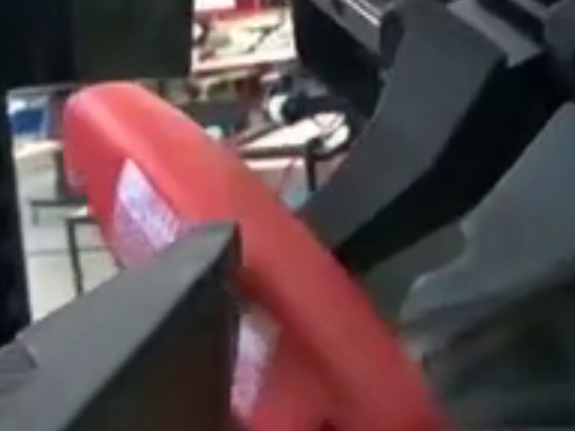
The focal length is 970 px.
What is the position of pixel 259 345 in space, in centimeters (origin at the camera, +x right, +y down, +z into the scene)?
(-0.3, 1.5, 11.6)

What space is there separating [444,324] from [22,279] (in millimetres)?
311

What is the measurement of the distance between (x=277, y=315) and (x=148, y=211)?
25 mm

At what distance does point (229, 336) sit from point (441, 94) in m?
0.069

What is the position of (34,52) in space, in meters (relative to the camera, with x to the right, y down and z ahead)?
(-0.070, -0.046, 0.276)

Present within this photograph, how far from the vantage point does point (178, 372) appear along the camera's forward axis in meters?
0.084

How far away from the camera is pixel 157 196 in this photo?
0.416ft

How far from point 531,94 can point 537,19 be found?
0.041 feet

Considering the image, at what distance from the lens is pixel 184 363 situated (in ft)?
0.282

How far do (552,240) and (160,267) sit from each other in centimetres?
6.4

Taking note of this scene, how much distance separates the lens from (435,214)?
0.156 m

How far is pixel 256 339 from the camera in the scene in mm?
116

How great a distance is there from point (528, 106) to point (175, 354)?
0.308 ft

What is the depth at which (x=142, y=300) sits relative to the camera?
0.275 feet

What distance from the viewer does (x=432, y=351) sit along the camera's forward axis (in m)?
0.138

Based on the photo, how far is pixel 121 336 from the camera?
78 millimetres

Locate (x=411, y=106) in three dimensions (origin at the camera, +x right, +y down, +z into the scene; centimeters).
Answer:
(2.0, -1.8, 15.7)

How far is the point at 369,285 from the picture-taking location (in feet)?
0.518
